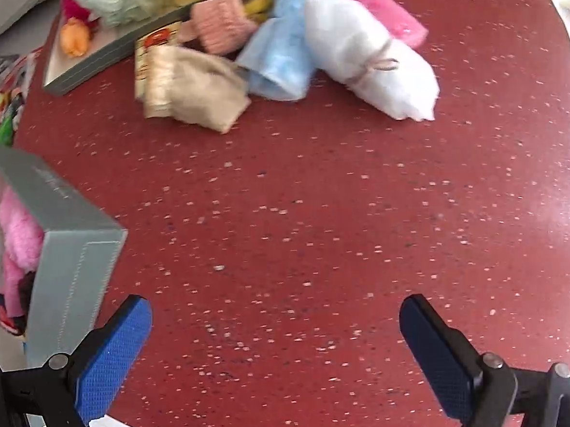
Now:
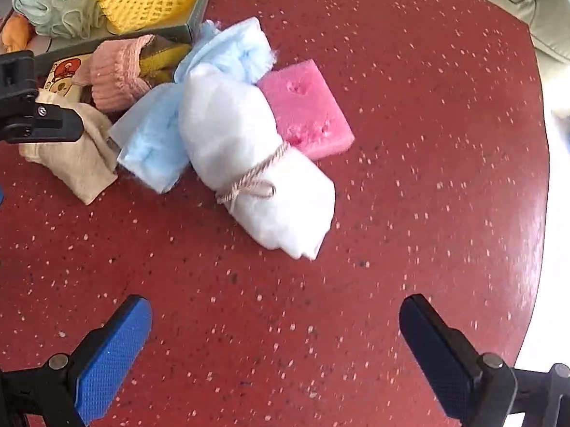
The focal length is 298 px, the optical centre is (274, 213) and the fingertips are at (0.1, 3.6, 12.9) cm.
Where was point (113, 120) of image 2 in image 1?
[232, 57]
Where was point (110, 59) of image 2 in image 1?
[214, 11]
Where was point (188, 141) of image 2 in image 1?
[322, 44]
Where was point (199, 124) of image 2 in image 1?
[329, 30]
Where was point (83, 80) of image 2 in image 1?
[189, 35]
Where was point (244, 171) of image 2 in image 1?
[372, 54]
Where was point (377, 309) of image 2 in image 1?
[487, 158]
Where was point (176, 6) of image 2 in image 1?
out of view
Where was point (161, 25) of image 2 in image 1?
out of view
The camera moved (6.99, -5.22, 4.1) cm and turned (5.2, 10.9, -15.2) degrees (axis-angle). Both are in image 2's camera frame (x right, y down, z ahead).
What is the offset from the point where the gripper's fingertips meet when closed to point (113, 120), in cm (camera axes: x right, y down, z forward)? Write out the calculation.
Same point in image 1: (232, 57)
Lens distortion: too large to triangulate
Depth by eye: about 20.0 cm
Right of the camera: about -12.6 cm
Down from the camera: about -7.2 cm
Offset = (right, down, depth) - fingertips = (-12.6, -7.2, 20.0) - (0.1, 3.6, 12.9) = (-12.7, -10.8, 7.1) cm
If I closed now, would that point be between the fingertips? no
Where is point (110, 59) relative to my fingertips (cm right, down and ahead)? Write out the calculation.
Same point in image 1: (214, 11)
Lens distortion: too large to triangulate
Depth by eye: about 16.5 cm
Right of the camera: about -11.5 cm
Down from the camera: about -10.8 cm
Offset = (right, down, depth) - fingertips = (-11.5, -10.8, 16.5) - (0.1, 3.6, 12.9) = (-11.6, -14.4, 3.6) cm
If I closed now, would that point be between the fingertips? no
